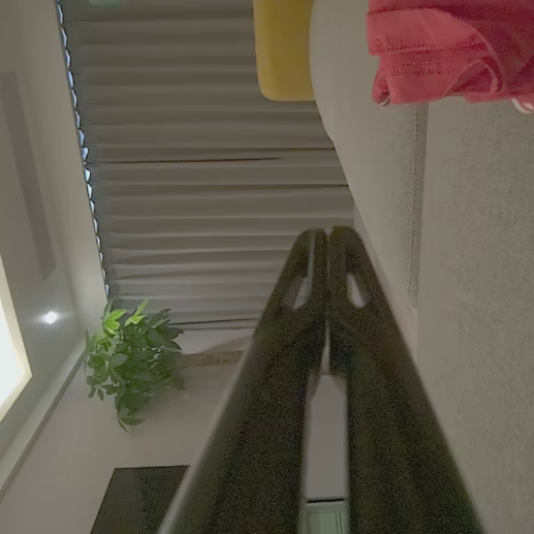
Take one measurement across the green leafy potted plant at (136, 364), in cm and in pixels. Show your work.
Real size ~ 61.5 cm
Edge pixels: (87, 366), (178, 364)
Apparent size = sqrt((178 - 87)**2 + (366 - 364)**2) = 91 px
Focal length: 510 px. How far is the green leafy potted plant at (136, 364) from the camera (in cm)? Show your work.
Depth = focal length * real size / apparent size = 510 * 61.5 / 91 = 344.7 cm
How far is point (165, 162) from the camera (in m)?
3.98
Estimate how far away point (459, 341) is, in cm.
32.8
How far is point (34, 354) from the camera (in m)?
3.71
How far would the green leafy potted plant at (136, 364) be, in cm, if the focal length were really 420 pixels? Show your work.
Depth = focal length * real size / apparent size = 420 * 61.5 / 91 = 283.8 cm
